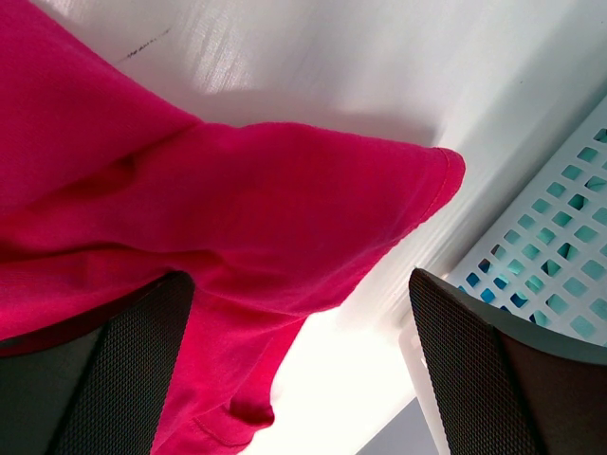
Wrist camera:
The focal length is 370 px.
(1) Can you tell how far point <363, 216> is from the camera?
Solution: Around 5.3 inches.
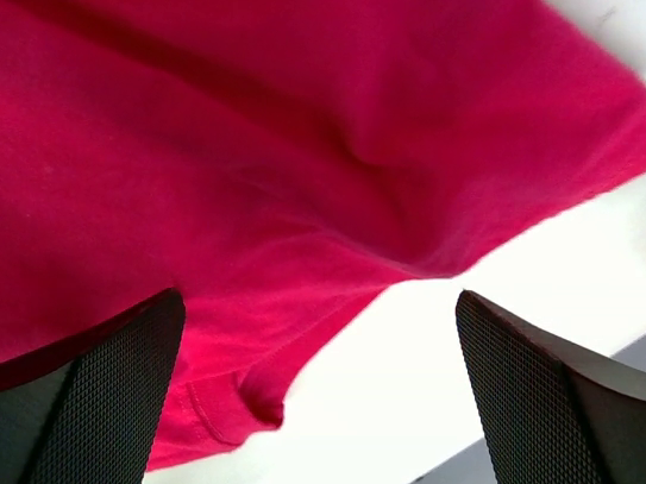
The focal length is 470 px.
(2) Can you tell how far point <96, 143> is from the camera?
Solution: Around 4.6 inches.
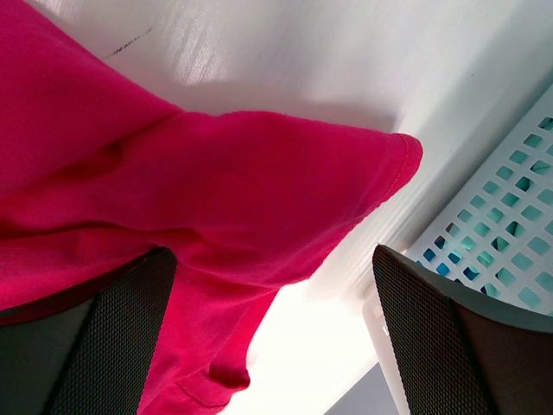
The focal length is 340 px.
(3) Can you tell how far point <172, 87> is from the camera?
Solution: Around 4.4 inches.
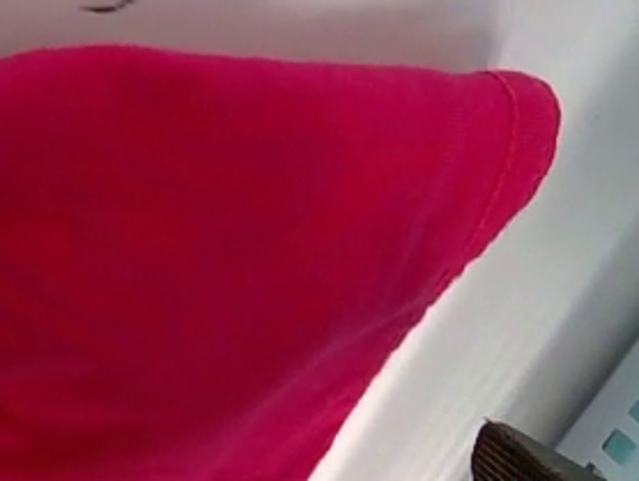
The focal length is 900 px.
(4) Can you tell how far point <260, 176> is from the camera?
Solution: Around 5.0 inches.
